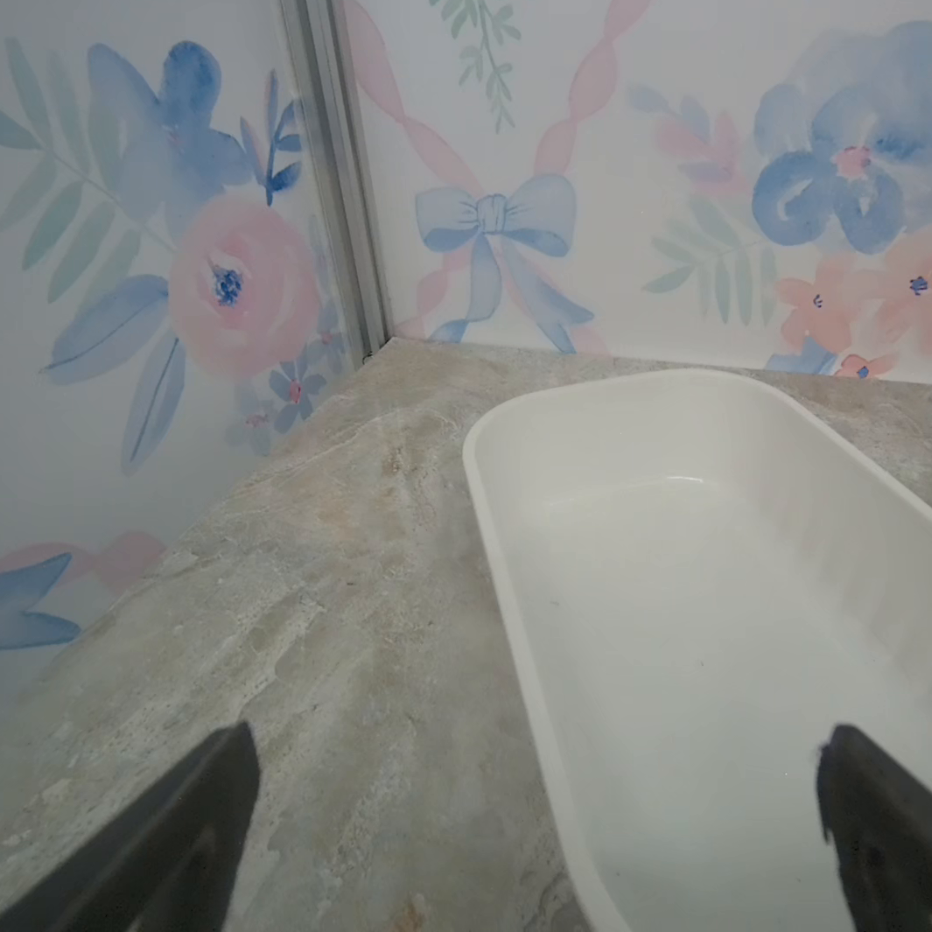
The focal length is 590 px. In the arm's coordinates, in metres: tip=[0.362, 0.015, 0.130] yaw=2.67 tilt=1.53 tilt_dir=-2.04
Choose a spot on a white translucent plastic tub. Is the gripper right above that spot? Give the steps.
White translucent plastic tub: at (739, 598)
Where the gripper would land: below the picture
Gap right in the picture ~ 0.092 m
Gap up in the picture ~ 0.143 m
Picture right, in the arm's axes = (cos(yaw), sin(yaw)) = (cos(2.67), sin(2.67)) = (-0.891, 0.454)
Picture up, in the arm's axes = (-sin(yaw), cos(yaw)) = (-0.454, -0.891)
Move = gap right * picture right + gap up * picture up = 0.092 * (-0.891, 0.454) + 0.143 * (-0.454, -0.891) = (-0.147, -0.086) m
Goal = tip + move = (0.362, 0.015) + (-0.147, -0.086) = (0.215, -0.071) m
Length of the move = sqrt((-0.147)**2 + (-0.086)**2) = 0.170 m
Lined up (within 0.02 m)? 0.170 >= 0.02, so no
